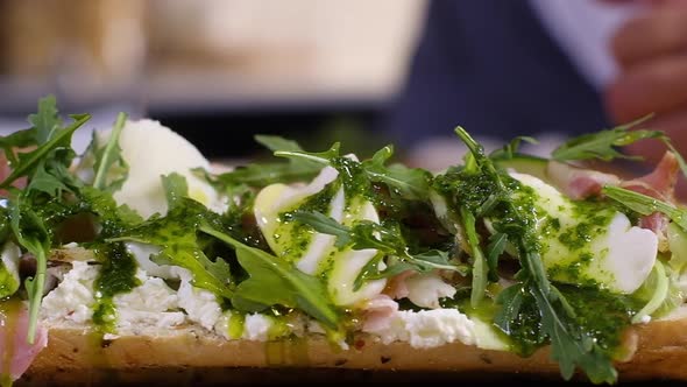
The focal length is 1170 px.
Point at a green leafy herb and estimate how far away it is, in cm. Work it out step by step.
Location: (377, 241)
Endpoints: (294, 213), (464, 274)
Span in the image = sqrt((464 - 294)^2 + (274 - 213)^2) = 181 px
Actual span ≈ 5.0 cm
Distance = focal length * actual span / span in the image = 1170 * 5.0 / 181 = 32.3 cm
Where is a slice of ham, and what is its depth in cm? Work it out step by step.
Location: (658, 191)
Endpoints: (658, 248), (666, 152)
Span in the image = sqrt((666 - 658)^2 + (248 - 152)^2) = 96 px
Actual span ≈ 3.0 cm
Distance = focal length * actual span / span in the image = 1170 * 3.0 / 96 = 36.6 cm
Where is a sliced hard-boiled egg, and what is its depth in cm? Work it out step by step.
Location: (589, 240)
Endpoints: (511, 175), (646, 276)
Span in the image = sqrt((646 - 511)^2 + (276 - 175)^2) = 169 px
Actual span ≈ 4.7 cm
Distance = focal length * actual span / span in the image = 1170 * 4.7 / 169 = 32.5 cm
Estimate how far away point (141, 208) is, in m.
0.363
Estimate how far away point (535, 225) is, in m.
0.333
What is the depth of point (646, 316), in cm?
32.0
